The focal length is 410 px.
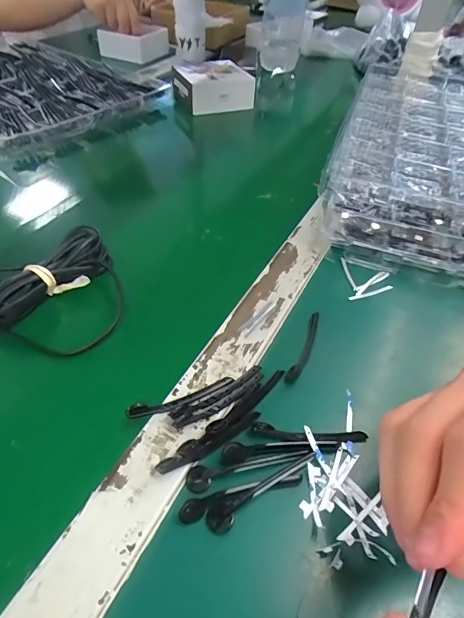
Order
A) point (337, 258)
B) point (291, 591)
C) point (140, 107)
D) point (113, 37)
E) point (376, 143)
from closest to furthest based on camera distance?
point (291, 591) → point (337, 258) → point (376, 143) → point (140, 107) → point (113, 37)

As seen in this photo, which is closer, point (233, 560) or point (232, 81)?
point (233, 560)

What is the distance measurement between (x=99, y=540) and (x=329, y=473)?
13.3 centimetres

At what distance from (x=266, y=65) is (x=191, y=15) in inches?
6.87

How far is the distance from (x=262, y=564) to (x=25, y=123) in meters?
0.591

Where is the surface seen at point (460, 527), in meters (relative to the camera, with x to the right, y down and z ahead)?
(0.083, 0.080, 0.148)

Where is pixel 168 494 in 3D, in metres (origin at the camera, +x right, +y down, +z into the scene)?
(-0.036, 0.106, 0.232)

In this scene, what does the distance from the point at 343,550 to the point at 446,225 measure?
1.042 feet

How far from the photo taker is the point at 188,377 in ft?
0.946

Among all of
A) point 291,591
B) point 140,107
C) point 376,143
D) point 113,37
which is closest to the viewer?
point 291,591

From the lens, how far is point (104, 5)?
768mm

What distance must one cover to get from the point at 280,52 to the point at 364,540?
90.0cm

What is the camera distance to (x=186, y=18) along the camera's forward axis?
0.809 metres

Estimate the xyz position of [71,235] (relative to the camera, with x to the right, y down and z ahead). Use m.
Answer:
(-0.139, -0.064, 0.354)

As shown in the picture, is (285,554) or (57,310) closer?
(285,554)

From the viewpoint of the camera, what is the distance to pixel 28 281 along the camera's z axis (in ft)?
1.049

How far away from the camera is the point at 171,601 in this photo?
20.0 centimetres

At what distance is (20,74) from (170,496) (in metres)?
0.740

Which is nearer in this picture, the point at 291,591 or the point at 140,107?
the point at 291,591

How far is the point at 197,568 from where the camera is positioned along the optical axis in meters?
0.211

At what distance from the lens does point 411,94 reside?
0.624 m

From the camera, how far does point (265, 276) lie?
37.1cm

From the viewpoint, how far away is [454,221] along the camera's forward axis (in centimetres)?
39.2
